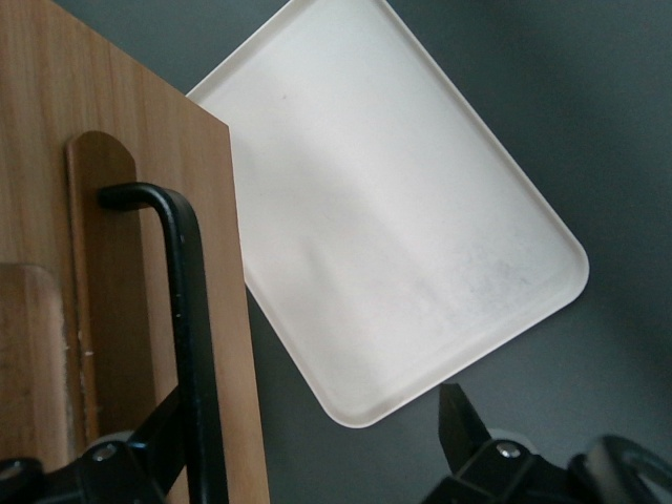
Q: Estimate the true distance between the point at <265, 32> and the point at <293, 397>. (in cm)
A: approx. 37.0cm
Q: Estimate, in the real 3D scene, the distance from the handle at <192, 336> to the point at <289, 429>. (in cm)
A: approx. 31.7cm
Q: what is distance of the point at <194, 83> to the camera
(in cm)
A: approx. 43.5cm
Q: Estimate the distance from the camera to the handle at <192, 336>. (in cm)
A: approx. 12.5cm
